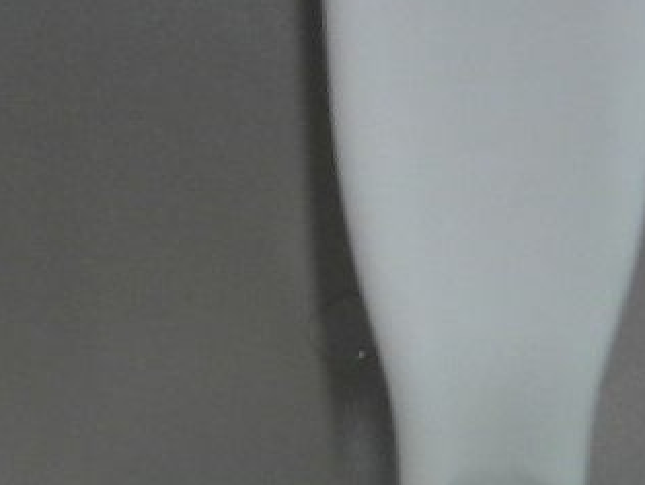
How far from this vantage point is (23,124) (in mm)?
192

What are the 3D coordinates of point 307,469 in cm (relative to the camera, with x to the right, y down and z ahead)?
(-0.3, 5.0, 20.9)

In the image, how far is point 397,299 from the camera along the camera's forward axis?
0.579ft

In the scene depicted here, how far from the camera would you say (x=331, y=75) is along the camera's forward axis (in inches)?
7.17

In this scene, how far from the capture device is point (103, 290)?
0.200 m

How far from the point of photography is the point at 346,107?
0.179 m

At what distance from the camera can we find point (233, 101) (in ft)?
0.624

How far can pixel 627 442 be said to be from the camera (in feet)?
0.679

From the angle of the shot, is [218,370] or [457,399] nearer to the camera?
[457,399]

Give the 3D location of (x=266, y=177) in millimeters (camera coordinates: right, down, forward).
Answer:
(-11, -13, 194)

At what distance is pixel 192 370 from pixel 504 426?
0.068m

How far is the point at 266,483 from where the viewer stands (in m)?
0.210

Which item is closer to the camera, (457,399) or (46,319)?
(457,399)

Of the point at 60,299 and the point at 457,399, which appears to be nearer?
the point at 457,399

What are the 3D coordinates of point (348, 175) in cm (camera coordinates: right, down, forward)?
(0.5, -1.3, 18.0)

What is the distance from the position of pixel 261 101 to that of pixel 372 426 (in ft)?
0.241

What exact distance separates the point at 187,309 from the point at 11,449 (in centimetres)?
5.0

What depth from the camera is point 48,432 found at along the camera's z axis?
0.207 m

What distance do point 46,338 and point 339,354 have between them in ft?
0.201

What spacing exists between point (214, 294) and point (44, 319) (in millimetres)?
36

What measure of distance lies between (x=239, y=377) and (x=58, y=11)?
0.266 feet
